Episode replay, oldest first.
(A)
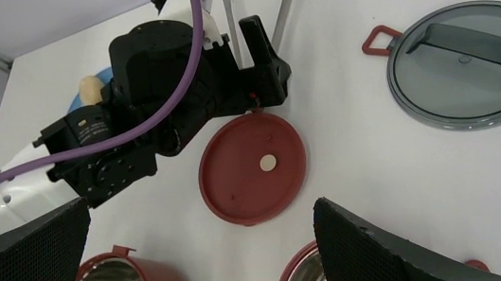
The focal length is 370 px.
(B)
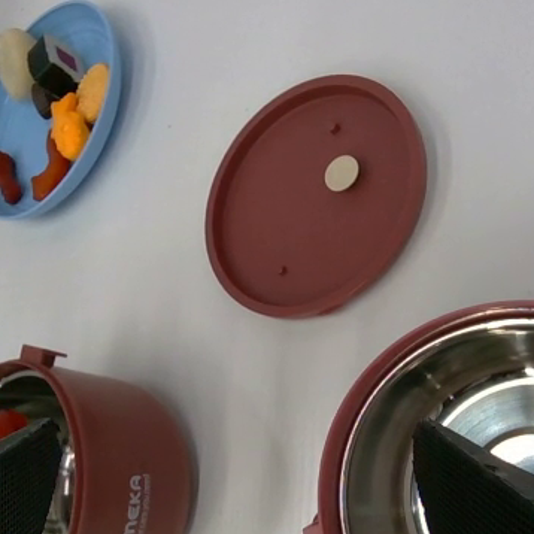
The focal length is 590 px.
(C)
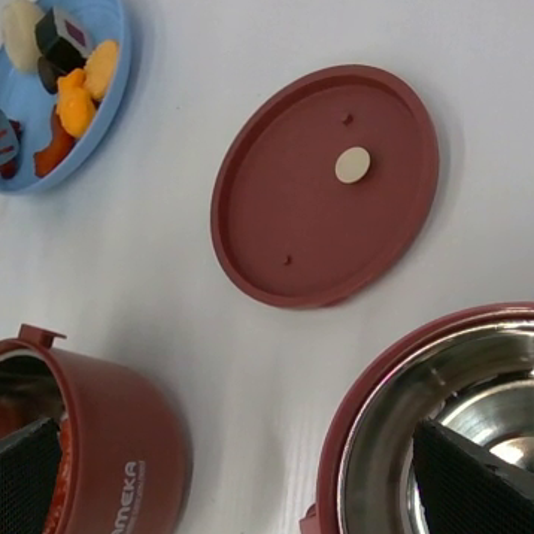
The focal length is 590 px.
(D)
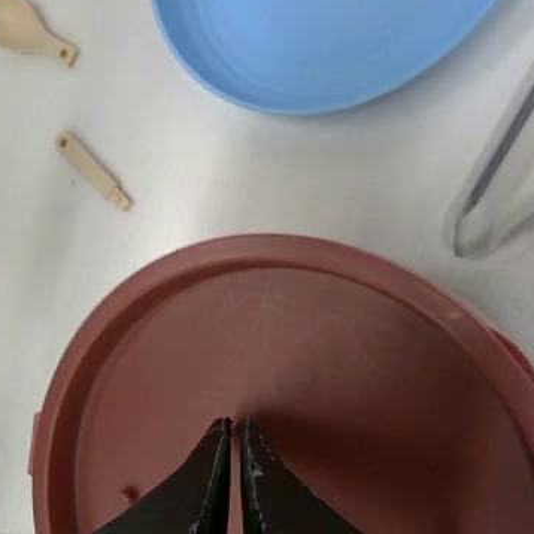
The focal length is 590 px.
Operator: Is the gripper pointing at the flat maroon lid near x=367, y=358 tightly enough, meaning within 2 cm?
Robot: no
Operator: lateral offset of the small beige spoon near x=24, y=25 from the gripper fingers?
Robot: left by 14.2 cm
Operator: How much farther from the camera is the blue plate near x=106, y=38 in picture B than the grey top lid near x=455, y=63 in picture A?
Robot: 10.3 cm
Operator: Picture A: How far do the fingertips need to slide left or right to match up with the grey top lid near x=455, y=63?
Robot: right by 25.9 cm
